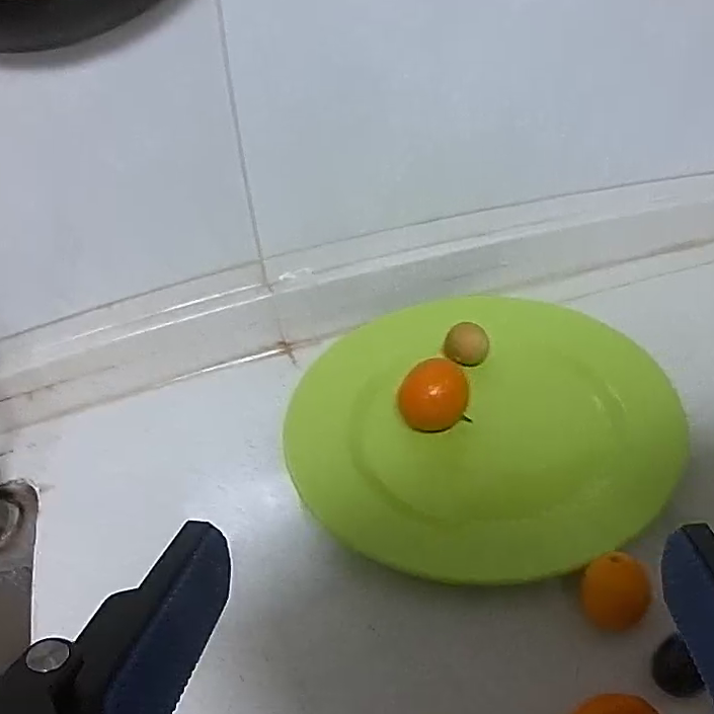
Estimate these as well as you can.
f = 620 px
[request] If you faced the camera, which of your ears, left or right, would be farther from the lime-green plate near (567,459)?
[reply] right
[request] A puck slides from the lime-green plate near (567,459) horizontally toward the right border of the image. Will it go over the image's central vertical line?
[reply] no
